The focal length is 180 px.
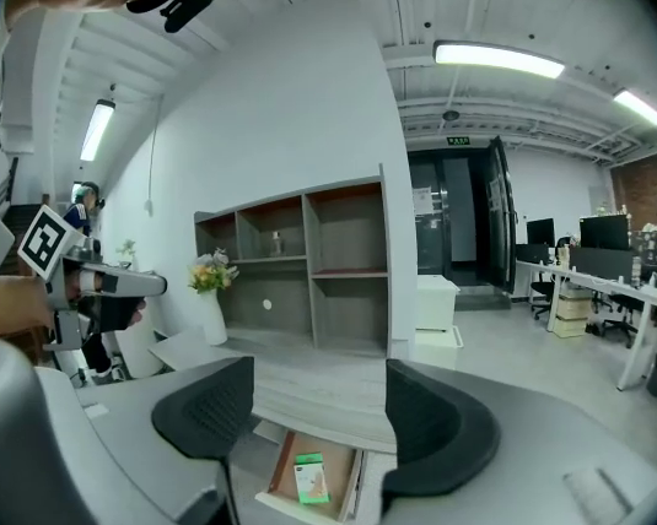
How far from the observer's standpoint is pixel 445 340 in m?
0.89

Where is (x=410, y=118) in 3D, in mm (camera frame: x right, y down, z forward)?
(1101, -1915, 2030)

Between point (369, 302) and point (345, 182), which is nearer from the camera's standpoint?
point (345, 182)

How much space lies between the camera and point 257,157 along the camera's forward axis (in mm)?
773

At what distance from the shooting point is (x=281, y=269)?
78.6cm

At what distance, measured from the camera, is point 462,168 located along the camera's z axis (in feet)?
8.69

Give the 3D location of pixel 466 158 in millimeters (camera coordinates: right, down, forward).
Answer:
(2378, -1806, 2601)

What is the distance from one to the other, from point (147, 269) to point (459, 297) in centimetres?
410.7

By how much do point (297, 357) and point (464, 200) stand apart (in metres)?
3.50

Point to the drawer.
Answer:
(280, 465)

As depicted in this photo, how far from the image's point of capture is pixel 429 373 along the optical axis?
63 mm

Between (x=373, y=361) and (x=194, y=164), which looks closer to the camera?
(x=373, y=361)

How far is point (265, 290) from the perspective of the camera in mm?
831

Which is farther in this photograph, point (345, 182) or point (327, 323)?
point (327, 323)

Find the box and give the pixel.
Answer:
[312, 479]

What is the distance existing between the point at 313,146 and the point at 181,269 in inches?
45.83

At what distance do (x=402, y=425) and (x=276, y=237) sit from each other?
27.22 inches

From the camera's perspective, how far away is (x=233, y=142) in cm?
81.4

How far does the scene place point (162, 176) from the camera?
109.6 centimetres
